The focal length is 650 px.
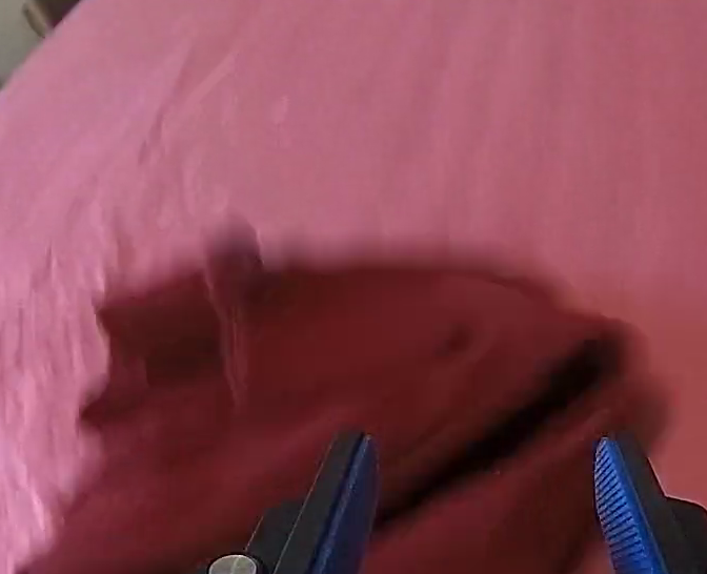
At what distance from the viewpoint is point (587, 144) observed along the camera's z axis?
1.059ft

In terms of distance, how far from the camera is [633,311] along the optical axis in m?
0.256

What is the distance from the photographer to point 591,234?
0.288 metres

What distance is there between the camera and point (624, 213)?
28.8cm

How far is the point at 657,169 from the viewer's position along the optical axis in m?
0.295

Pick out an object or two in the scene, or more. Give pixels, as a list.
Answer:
- dark red garment (357, 407)
